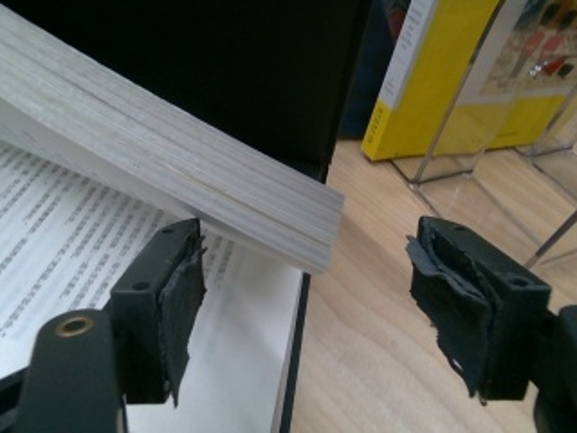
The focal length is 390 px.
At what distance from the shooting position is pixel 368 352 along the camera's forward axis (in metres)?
0.17

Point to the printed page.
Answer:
[9, 244]

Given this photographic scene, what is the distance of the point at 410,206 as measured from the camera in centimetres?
23.9

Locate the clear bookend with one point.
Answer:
[527, 163]

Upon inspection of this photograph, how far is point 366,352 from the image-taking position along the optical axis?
0.17 m

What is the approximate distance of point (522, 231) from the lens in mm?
233

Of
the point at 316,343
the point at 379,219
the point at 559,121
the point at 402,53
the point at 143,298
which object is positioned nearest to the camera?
the point at 143,298

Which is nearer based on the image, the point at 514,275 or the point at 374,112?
the point at 514,275

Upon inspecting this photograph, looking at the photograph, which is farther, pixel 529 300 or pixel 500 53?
pixel 500 53

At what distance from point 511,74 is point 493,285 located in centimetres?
17.9

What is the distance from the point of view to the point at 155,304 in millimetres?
64

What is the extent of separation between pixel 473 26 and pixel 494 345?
0.18 metres

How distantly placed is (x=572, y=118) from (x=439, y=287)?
251 millimetres

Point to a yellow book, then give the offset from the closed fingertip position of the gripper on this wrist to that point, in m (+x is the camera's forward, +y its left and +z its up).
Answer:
[437, 82], offset (0.107, -0.077, 0.083)

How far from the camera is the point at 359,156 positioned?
0.27 m

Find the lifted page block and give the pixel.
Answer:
(118, 118)

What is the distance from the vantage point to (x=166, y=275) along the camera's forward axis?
0.233ft

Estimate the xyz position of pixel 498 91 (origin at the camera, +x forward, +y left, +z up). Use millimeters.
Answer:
(210, -111, 66)

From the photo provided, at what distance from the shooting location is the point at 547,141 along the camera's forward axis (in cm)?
27.6

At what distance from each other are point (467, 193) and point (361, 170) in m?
0.07

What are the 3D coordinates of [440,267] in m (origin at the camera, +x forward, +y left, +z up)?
(0.085, -0.033, -0.011)
